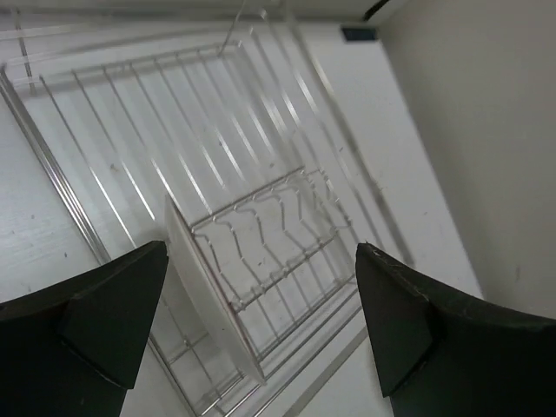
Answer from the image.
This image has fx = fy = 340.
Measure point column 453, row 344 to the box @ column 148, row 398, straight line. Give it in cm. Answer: I can't spot any box.
If I'm looking through this camera, how far away is the rack @ column 174, row 130? Give it in cm. Answer: approx. 42.1 cm
